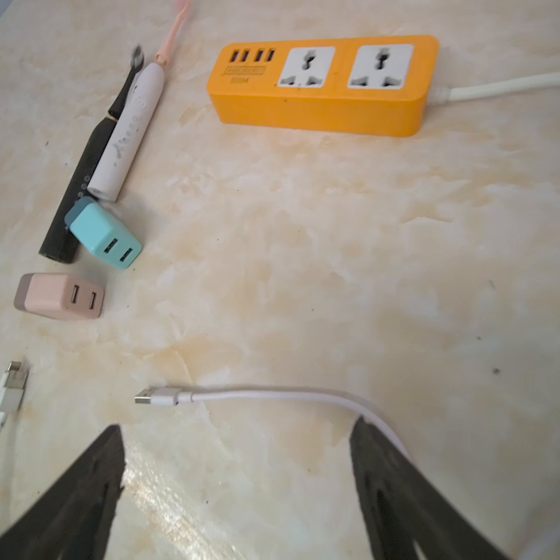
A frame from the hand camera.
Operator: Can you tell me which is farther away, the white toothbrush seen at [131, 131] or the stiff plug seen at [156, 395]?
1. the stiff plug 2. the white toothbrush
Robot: 2.
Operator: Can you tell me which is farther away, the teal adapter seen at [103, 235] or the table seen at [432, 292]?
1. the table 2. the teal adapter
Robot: 2.
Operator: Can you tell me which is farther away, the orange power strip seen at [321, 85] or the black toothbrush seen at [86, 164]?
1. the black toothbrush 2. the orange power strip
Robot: 1.
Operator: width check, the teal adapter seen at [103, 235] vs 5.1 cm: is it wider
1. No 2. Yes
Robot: 1.
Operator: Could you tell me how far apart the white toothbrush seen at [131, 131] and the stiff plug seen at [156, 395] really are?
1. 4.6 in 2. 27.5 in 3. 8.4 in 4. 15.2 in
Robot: 3.
